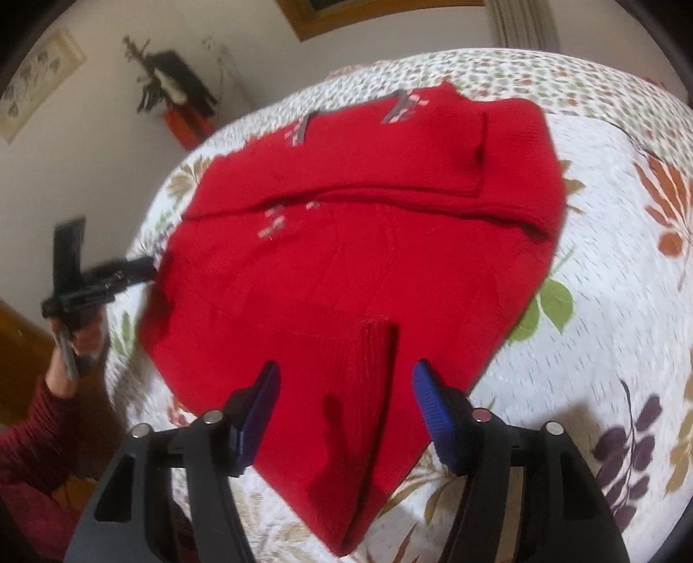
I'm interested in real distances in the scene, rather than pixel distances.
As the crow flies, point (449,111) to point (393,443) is 25.9 cm.
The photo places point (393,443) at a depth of 12.5 cm.
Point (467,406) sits 7.9 cm from the camera.
